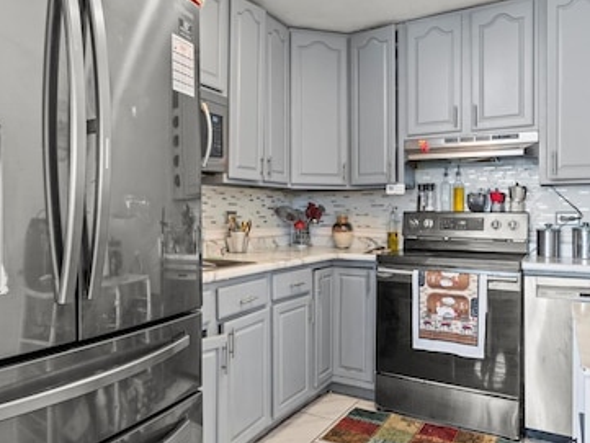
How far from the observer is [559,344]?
100 inches

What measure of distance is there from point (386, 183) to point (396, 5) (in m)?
1.11

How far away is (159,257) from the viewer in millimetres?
1173

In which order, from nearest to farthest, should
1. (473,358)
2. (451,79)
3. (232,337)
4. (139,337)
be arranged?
1. (139,337)
2. (232,337)
3. (473,358)
4. (451,79)

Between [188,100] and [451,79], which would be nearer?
[188,100]

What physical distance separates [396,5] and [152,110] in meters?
2.41

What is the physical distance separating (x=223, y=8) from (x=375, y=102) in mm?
1218

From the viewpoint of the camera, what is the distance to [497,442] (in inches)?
103

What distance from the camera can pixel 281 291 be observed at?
105 inches

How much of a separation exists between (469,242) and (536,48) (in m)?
1.19

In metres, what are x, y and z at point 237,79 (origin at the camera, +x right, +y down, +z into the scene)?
(-0.33, -0.82, 2.85)

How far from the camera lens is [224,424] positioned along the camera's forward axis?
2.09m

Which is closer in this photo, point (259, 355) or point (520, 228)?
point (259, 355)

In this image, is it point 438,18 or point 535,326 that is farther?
point 438,18

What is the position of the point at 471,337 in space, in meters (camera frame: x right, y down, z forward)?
(0.92, 0.61, 2.69)

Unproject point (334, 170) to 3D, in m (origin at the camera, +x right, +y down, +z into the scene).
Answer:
(0.26, -0.35, 3.46)

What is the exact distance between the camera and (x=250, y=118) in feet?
9.74

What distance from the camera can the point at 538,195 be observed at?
322cm

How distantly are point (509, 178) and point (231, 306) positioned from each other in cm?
208

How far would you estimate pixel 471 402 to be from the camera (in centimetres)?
271

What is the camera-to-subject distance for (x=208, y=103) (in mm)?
2363

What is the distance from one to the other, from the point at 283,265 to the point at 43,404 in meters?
1.83

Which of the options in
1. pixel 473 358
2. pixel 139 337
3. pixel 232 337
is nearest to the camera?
pixel 139 337
